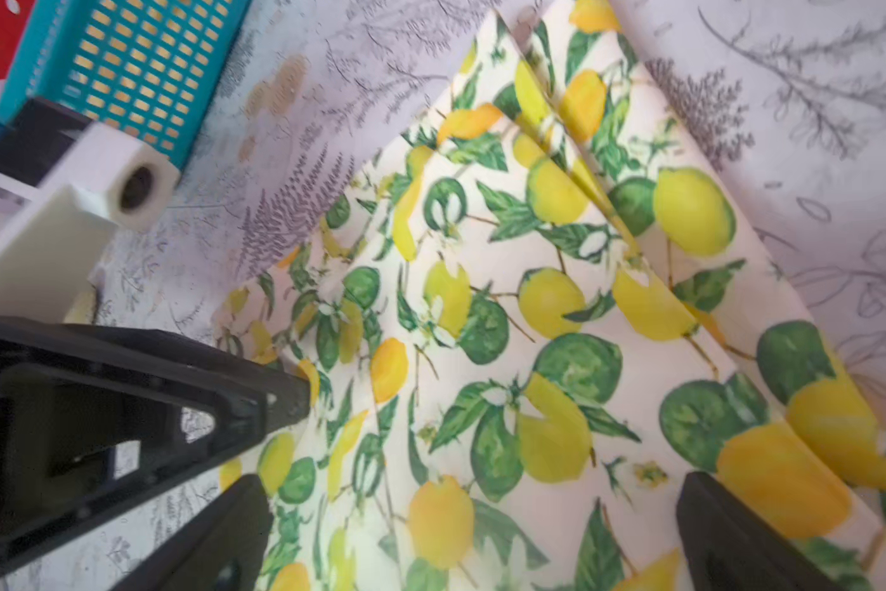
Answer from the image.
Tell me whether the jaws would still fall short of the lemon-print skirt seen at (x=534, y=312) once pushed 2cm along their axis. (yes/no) Yes
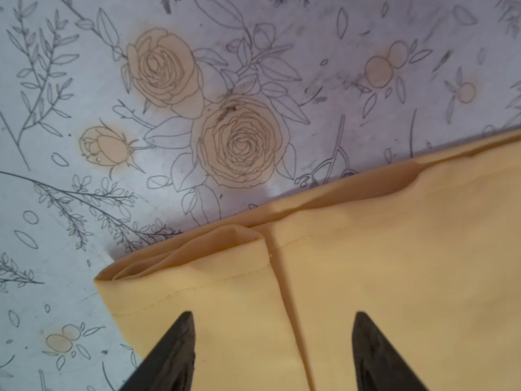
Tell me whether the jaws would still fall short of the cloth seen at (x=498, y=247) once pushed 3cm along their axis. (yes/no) Yes
